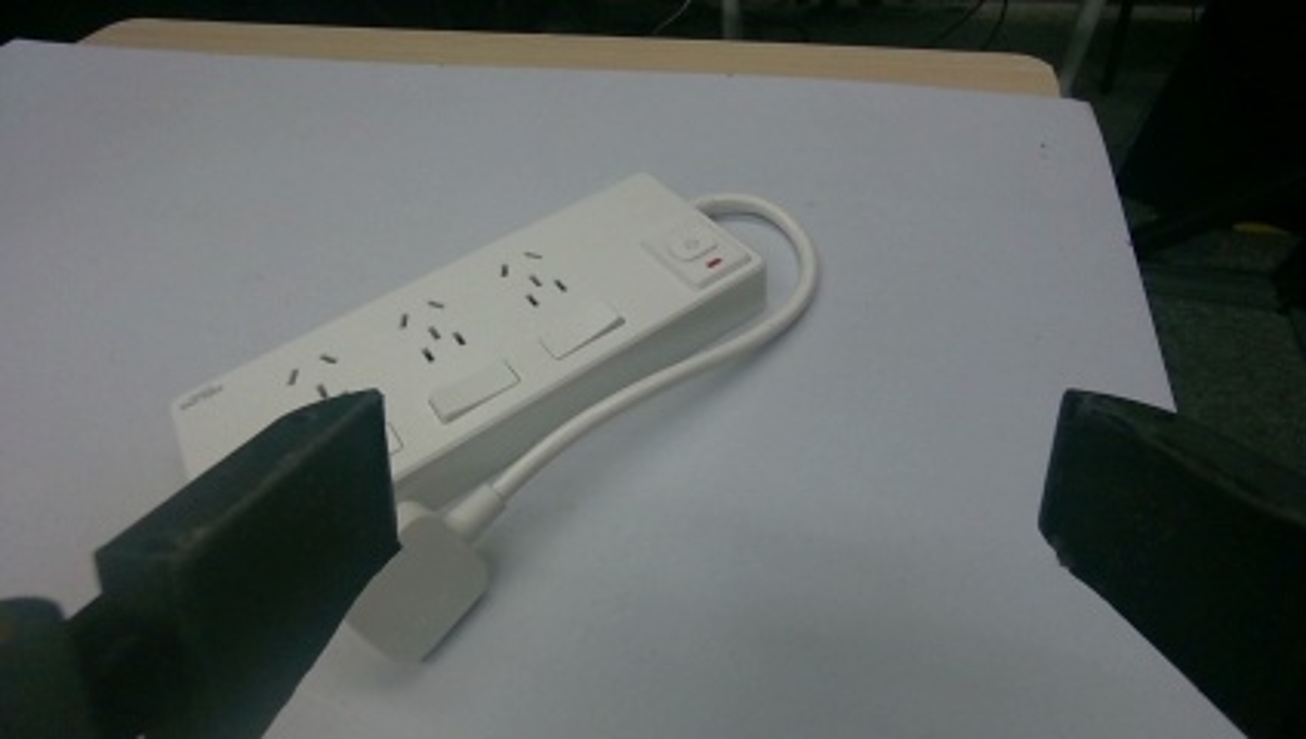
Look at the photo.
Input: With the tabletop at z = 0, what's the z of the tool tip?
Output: 0.110m
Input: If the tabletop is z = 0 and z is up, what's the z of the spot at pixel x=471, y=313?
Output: 0.025m
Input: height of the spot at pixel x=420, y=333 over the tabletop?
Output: 0.025m
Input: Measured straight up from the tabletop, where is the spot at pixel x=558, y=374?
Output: 0.025m
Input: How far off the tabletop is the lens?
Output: 0.201m
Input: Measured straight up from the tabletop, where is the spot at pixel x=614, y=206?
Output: 0.024m
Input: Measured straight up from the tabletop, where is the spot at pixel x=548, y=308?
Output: 0.025m
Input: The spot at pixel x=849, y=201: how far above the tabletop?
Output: 0.000m
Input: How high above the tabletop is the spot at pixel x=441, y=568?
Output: 0.023m
